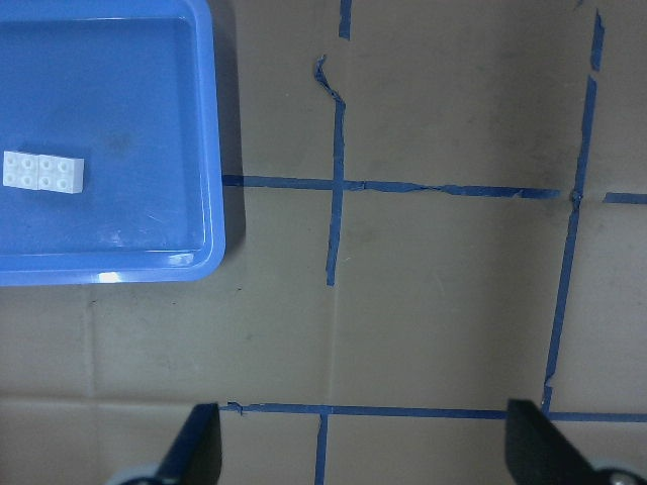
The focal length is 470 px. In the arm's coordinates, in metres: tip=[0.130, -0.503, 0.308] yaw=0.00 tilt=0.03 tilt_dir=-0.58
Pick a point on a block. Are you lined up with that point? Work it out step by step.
Block: at (18, 166)
Where the gripper would land: (331, 261)
Gap right in the image ≈ -0.284 m
Gap up in the image ≈ 0.099 m
Image right, in the arm's axes = (cos(yaw), sin(yaw)) = (cos(0.00), sin(0.00)) = (1.000, 0.000)
Image up, in the arm's axes = (-sin(yaw), cos(yaw)) = (0.000, 1.000)
Move = gap right × image right + gap up × image up = -0.284 × (1.000, 0.000) + 0.099 × (0.000, 1.000) = (-0.284, 0.099) m
New position = tip + move = (0.130, -0.503) + (-0.284, 0.099) = (-0.154, -0.404) m
Distance to move = √((-0.284)² + 0.099²) = 0.301 m
Lined up (within 0.02 m)? 0.301 ≥ 0.02, so no
